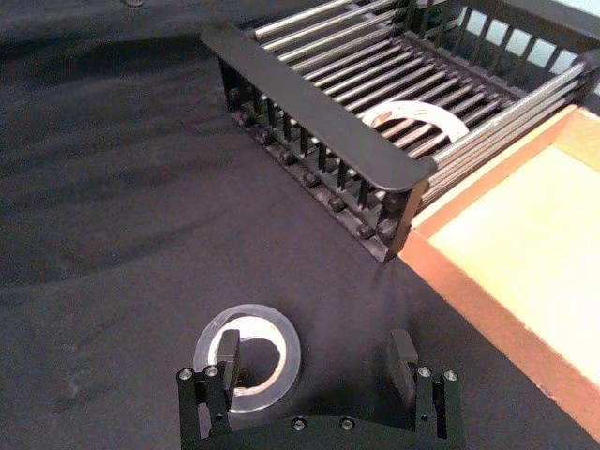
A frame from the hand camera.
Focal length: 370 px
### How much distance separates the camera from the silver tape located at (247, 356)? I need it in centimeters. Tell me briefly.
About 22.6cm.

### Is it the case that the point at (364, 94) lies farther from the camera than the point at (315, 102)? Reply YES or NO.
YES

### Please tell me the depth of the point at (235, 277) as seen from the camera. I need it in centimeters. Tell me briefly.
Roughly 26.0cm from the viewpoint.

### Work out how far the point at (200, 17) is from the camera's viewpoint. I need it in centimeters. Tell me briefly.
The camera is 49.3cm from the point at (200, 17).

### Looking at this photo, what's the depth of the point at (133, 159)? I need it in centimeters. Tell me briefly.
Depth: 33.3cm.

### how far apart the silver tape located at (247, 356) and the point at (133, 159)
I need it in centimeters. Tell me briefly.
21.4cm or so.

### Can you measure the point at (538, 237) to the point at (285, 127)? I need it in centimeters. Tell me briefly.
Looks like 21.3cm.

